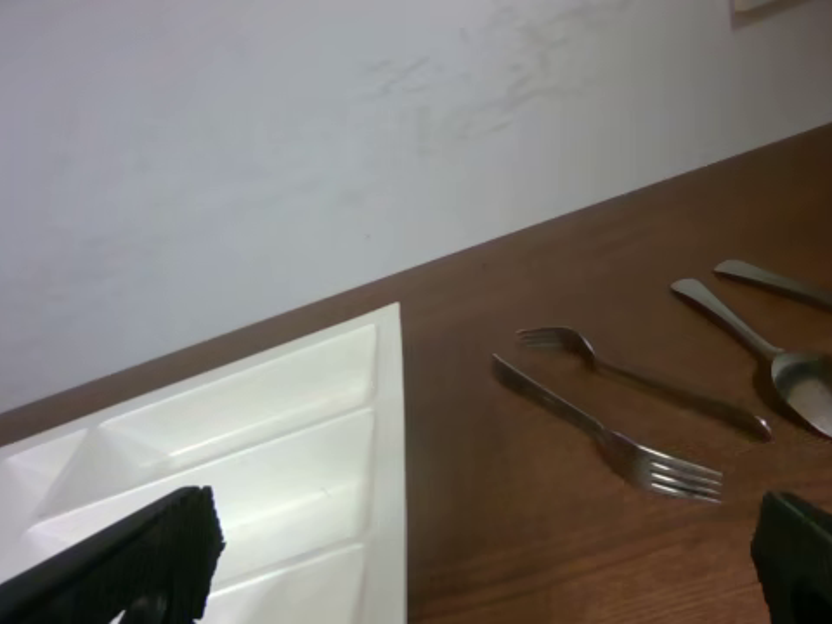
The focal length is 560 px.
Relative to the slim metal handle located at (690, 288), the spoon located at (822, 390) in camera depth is closer.
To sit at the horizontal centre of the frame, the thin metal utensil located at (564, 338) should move left.
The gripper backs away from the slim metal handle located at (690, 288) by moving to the left.
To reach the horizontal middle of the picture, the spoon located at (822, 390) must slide left.
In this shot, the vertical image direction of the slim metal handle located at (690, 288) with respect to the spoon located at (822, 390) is up.
